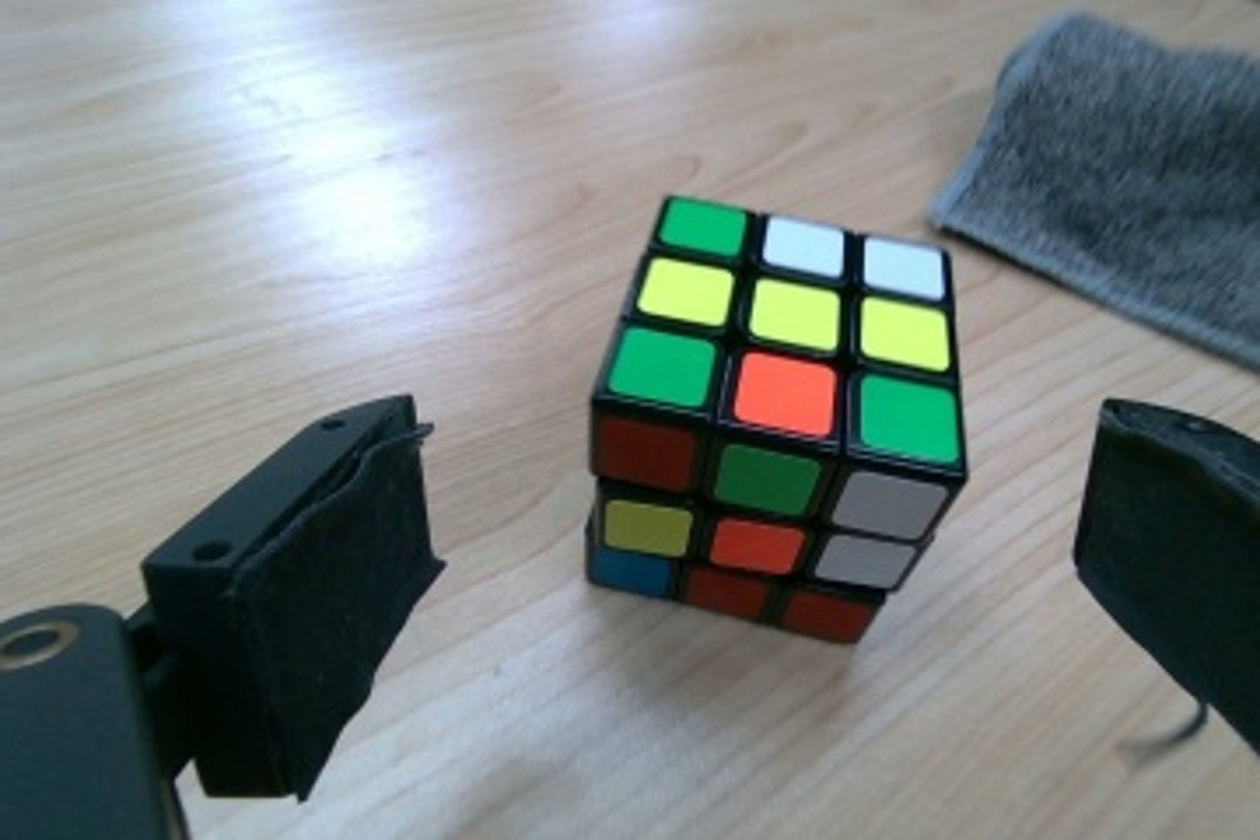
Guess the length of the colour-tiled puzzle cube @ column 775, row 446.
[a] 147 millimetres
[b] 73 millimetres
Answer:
[b] 73 millimetres
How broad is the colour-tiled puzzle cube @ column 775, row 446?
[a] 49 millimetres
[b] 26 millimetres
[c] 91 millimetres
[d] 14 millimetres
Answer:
[a] 49 millimetres
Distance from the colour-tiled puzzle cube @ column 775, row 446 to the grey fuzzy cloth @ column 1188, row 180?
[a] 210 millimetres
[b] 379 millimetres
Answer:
[a] 210 millimetres
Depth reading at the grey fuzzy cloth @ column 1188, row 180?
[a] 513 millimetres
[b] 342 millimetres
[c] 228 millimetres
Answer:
[c] 228 millimetres
